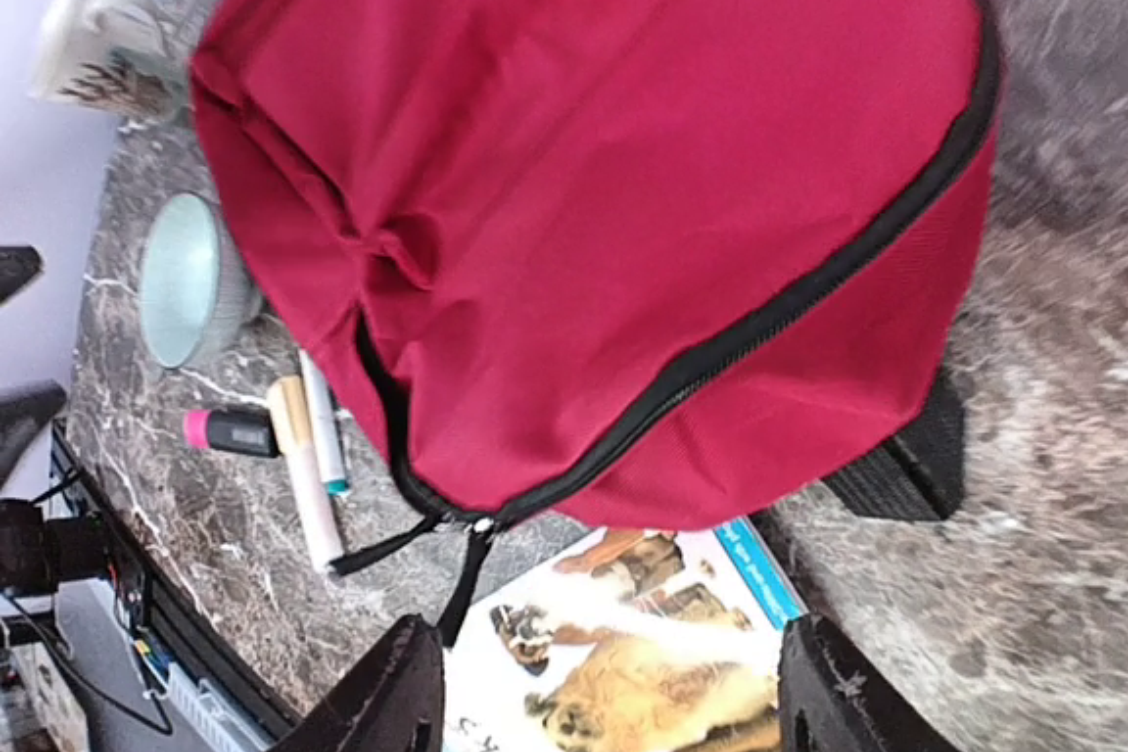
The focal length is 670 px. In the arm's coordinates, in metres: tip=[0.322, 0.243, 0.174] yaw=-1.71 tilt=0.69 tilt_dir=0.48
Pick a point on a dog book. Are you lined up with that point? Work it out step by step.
Dog book: at (619, 660)
Where the gripper would land if lowered vertically: (785, 501)
Offset right in the picture ~ -0.071 m
Offset up in the picture ~ -0.077 m
Picture right, in the arm's axes = (cos(yaw), sin(yaw)) = (cos(-1.71), sin(-1.71)) = (-0.139, -0.990)
Picture up, in the arm's axes = (-sin(yaw), cos(yaw)) = (0.990, -0.139)
Move = offset right * picture right + offset up * picture up = -0.071 * (-0.139, -0.990) + (-0.077) * (0.990, -0.139) = (-0.066, 0.081) m
Target = tip + move = (0.322, 0.243) + (-0.066, 0.081) = (0.256, 0.324) m
Distance to move = sqrt((-0.066)**2 + 0.081**2) = 0.104 m
Lined up (within 0.02 m)? 0.104 >= 0.02, so no
